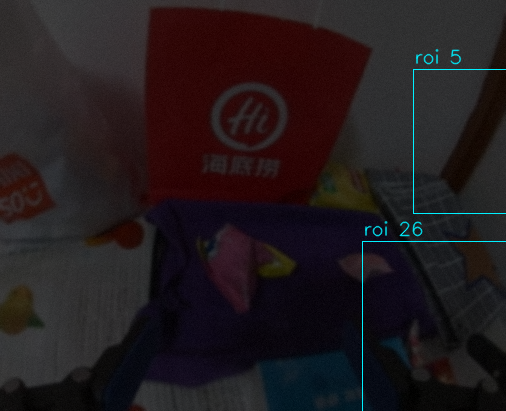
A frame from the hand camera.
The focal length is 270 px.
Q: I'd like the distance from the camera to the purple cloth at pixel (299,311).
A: 28.8 cm
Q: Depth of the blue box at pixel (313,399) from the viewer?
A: 16.4 cm
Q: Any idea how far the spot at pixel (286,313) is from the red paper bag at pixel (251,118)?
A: 22.2 cm
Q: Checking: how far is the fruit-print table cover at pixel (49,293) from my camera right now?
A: 23.5 cm
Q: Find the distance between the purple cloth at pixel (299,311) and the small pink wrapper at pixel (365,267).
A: 11.1 cm
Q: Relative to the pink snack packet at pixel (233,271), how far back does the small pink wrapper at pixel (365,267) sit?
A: 7.6 cm
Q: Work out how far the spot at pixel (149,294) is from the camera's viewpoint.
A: 23.4 cm
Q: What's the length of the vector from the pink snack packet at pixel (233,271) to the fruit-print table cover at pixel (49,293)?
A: 22.2 cm
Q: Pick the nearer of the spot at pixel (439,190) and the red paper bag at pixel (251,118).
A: The red paper bag at pixel (251,118)
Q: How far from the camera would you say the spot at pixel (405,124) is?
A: 48.6 cm
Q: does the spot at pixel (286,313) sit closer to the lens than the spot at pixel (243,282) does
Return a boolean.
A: False
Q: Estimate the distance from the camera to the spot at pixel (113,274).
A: 27.8 cm
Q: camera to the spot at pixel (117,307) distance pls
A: 24.9 cm
